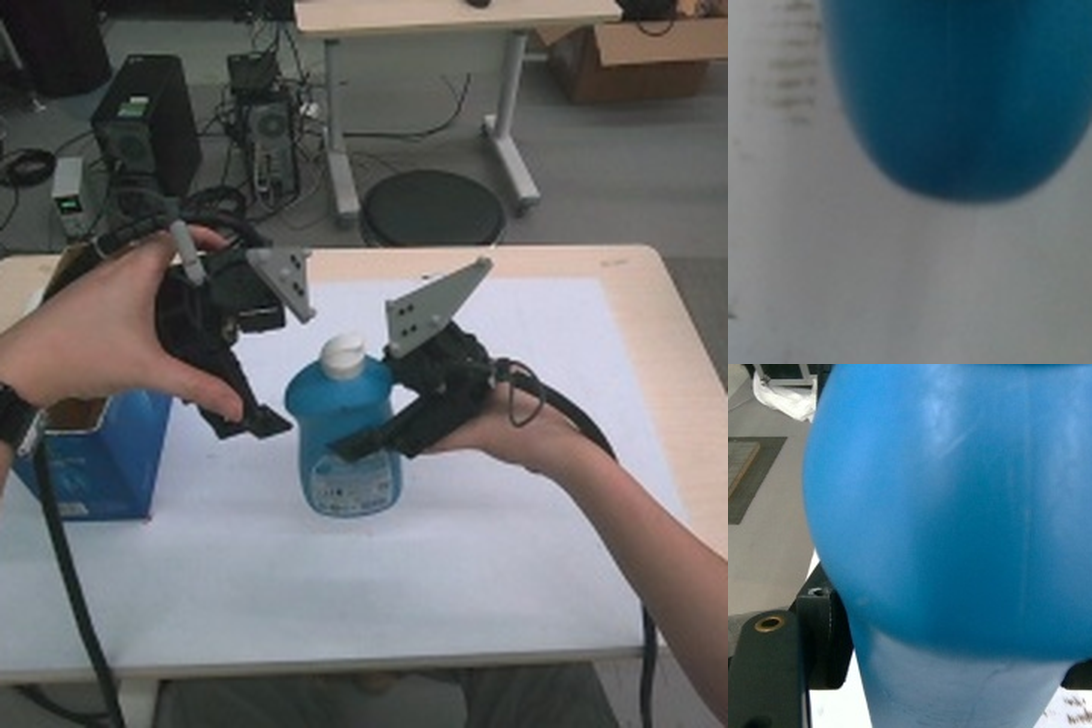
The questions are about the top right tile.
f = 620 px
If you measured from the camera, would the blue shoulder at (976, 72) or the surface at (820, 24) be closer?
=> The blue shoulder at (976, 72), I think.
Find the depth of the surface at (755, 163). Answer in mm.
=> About 350 mm from the camera.
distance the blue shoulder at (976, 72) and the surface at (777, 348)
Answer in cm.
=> Around 28.7 cm, point to point.
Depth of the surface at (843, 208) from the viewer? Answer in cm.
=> About 34.5 cm from the camera.
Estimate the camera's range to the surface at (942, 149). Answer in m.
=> Roughly 0.108 m.
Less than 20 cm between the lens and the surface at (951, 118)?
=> yes
